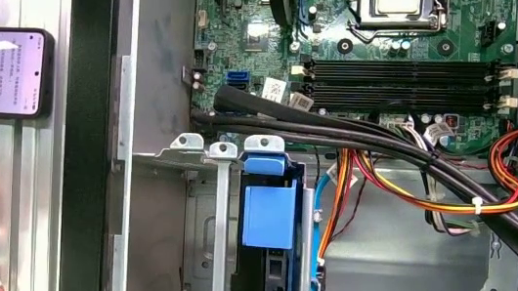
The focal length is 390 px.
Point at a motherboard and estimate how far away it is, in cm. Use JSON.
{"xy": [388, 38], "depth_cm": 29.6}
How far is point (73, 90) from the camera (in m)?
0.160
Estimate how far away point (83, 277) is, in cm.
15.9
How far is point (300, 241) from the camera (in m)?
0.175
